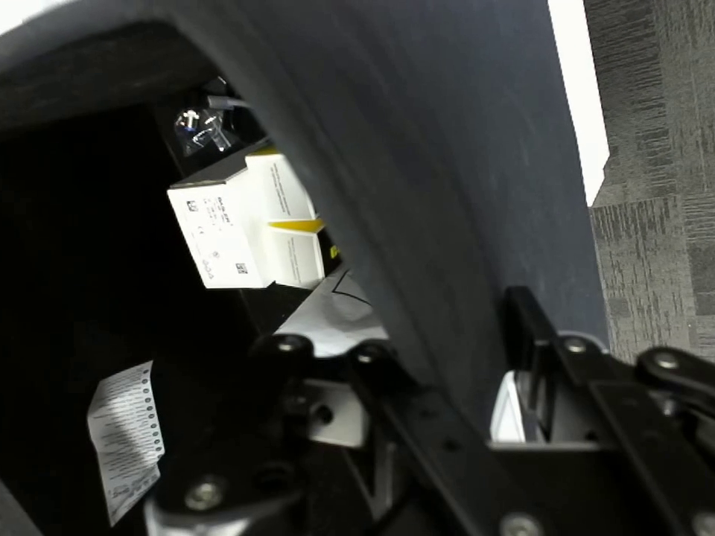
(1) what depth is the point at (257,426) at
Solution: 10.0 centimeters
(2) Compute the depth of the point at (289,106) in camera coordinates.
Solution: 10.9 centimeters
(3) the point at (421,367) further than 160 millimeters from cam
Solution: no
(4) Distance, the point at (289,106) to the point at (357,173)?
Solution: 2.1 centimeters
